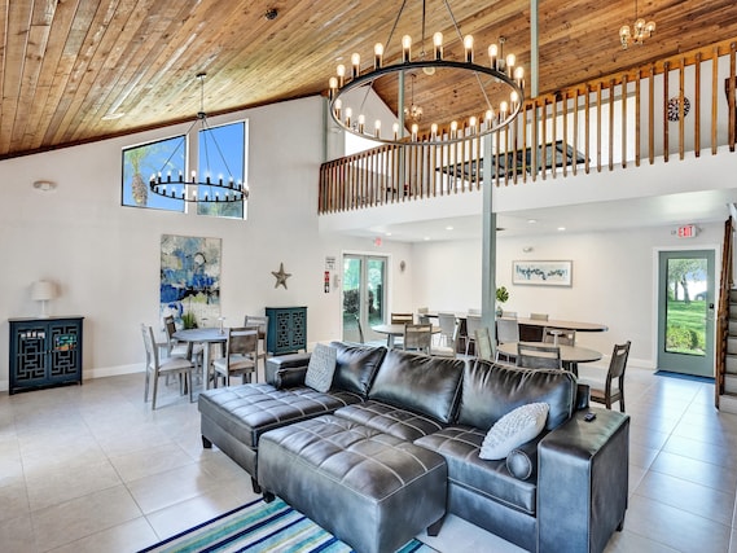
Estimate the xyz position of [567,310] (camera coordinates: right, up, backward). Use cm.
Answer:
(370, -62, -796)

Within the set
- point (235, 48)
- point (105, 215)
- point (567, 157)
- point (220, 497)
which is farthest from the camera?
point (105, 215)

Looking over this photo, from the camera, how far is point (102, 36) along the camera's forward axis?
276cm

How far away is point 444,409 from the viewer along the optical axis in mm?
3171

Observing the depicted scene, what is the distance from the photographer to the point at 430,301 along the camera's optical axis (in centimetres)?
1021

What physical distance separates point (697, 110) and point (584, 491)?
12.2ft

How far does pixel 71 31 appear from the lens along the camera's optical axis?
253 cm

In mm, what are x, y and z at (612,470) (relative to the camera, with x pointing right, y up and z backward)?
(1325, -1057, -2334)

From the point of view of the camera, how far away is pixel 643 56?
6.76 m

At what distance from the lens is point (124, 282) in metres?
6.30

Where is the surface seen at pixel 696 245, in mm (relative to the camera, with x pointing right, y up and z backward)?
(5082, 482, -6644)

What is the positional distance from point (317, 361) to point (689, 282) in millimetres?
6246

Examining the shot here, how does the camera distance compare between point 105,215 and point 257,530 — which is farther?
point 105,215

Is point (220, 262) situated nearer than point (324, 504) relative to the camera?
No

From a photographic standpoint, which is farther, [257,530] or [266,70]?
[266,70]

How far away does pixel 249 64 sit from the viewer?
475 cm

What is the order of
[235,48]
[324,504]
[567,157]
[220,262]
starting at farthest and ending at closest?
[220,262]
[567,157]
[235,48]
[324,504]

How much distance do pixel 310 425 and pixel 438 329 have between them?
4063mm

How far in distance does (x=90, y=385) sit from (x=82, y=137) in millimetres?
3247

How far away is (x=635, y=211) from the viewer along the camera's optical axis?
5301mm

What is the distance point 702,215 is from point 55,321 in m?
8.39

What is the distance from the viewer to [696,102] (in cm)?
410

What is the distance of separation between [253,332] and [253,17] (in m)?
3.11
